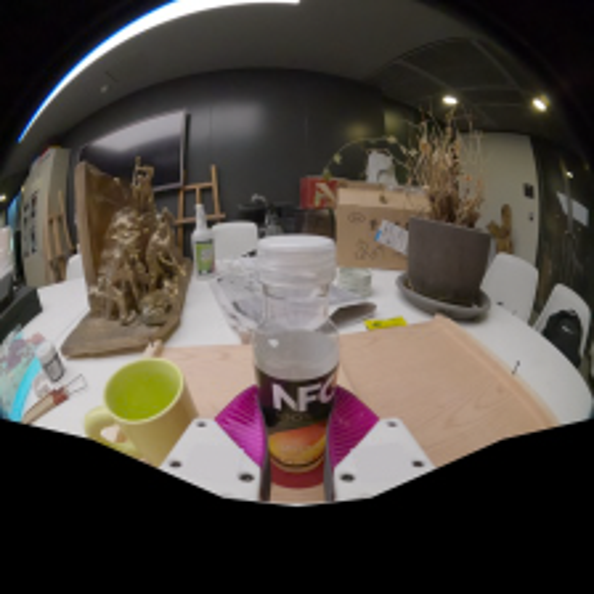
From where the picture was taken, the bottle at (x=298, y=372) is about 10.0 centimeters away.
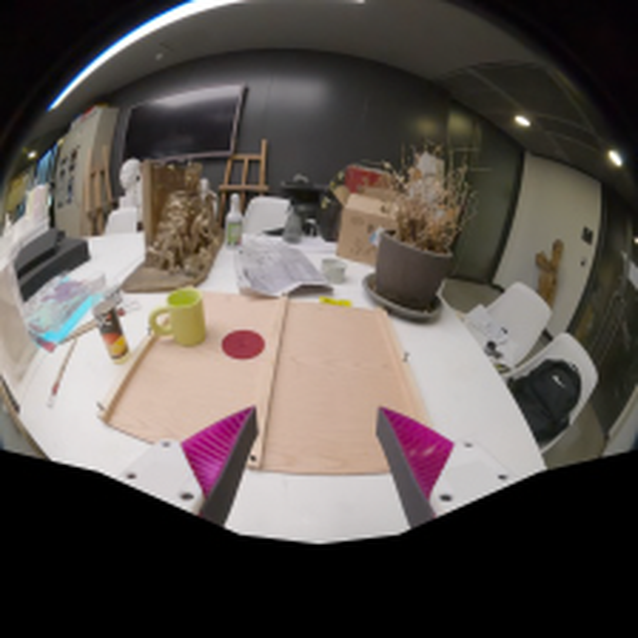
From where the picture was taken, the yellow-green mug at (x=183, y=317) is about 42.0 centimeters away.
